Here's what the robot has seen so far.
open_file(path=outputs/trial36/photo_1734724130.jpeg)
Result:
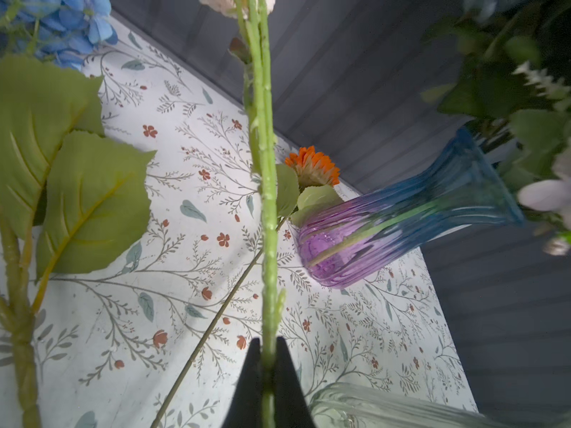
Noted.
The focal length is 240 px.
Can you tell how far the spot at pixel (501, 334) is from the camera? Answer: ~58.1 cm
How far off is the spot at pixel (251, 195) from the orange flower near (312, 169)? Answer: ~9.8 cm
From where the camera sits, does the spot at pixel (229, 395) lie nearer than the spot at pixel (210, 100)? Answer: yes
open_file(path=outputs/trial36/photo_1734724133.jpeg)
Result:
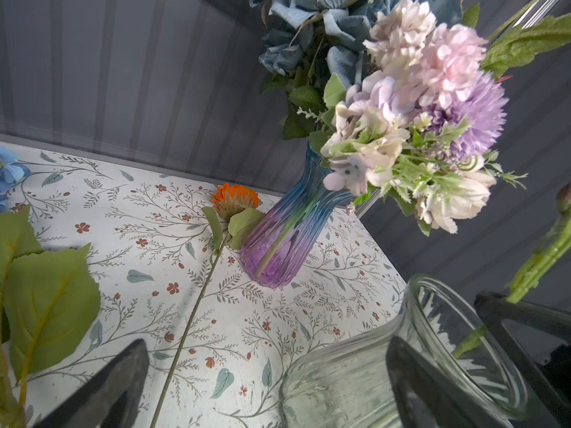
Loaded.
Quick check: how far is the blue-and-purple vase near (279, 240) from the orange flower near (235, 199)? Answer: ~11.8 cm
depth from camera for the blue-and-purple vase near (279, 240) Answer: ~36.1 cm
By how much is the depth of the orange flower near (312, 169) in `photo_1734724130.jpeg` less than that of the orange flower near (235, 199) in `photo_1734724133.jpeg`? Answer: 6.3 cm
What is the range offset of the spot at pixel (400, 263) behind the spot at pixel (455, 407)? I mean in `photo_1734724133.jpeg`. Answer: ~69.7 cm
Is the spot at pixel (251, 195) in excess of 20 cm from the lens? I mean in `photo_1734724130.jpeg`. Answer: yes
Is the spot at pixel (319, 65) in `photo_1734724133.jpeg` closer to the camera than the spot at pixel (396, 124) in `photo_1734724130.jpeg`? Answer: yes
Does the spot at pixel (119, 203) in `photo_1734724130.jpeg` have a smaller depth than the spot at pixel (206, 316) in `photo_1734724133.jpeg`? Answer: yes
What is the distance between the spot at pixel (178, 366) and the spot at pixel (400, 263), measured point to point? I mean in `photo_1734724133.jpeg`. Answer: ~68.7 cm
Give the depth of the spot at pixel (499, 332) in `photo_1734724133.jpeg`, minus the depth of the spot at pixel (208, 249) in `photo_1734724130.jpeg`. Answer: -6.5 cm
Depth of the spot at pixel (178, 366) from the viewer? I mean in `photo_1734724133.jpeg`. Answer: ~25.8 cm
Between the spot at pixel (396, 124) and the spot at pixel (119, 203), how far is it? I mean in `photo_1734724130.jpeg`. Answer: ~49.4 cm
